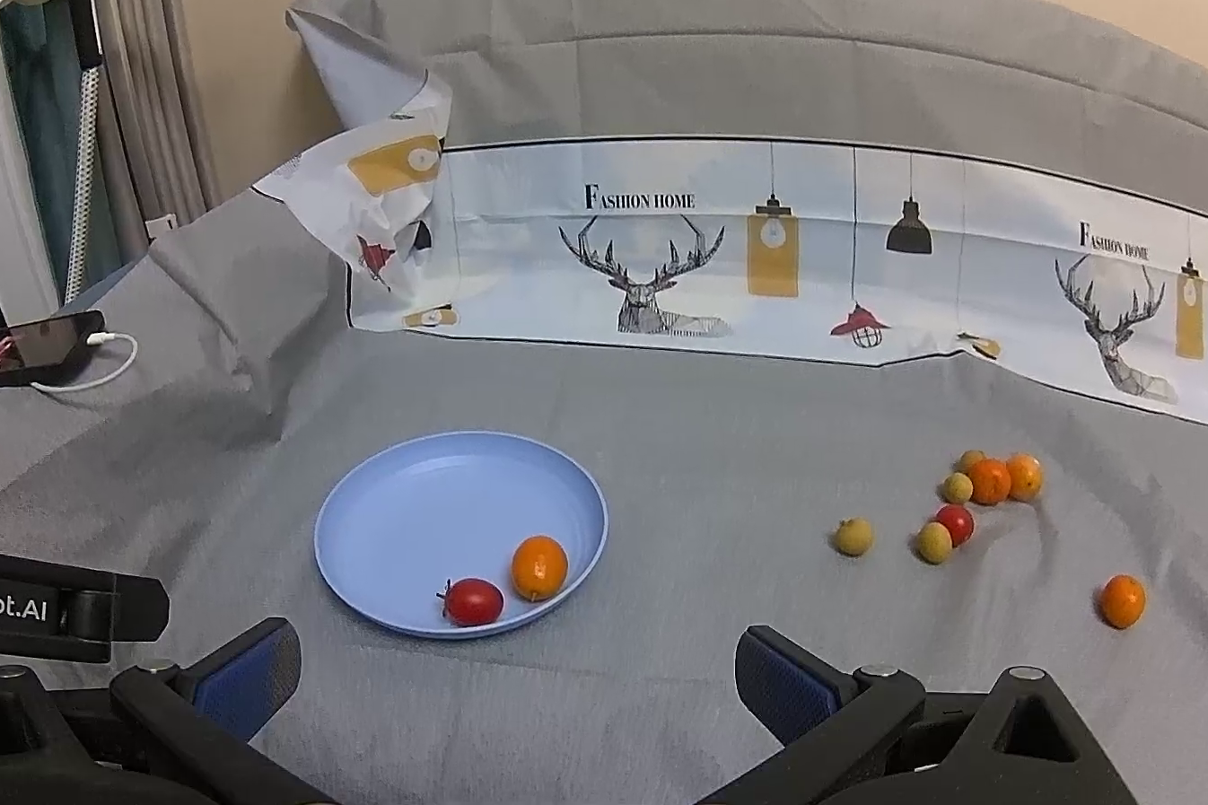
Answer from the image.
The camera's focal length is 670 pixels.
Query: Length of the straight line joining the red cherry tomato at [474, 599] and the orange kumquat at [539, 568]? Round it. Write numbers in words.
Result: Four centimetres.
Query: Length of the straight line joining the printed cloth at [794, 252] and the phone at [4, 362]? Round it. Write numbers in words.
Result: Seventy-six centimetres.
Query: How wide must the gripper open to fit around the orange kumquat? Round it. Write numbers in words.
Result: Three centimetres.
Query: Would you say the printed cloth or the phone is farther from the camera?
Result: The printed cloth.
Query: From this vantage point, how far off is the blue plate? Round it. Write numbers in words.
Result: Forty-nine centimetres.
